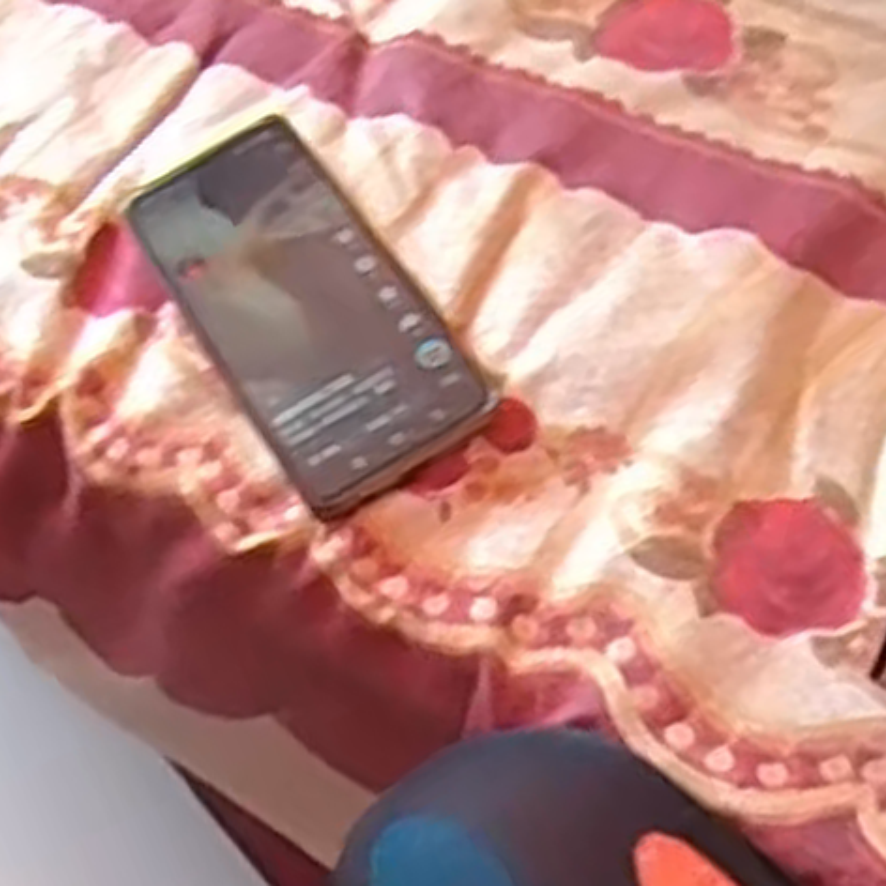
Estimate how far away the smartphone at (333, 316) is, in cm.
53.5
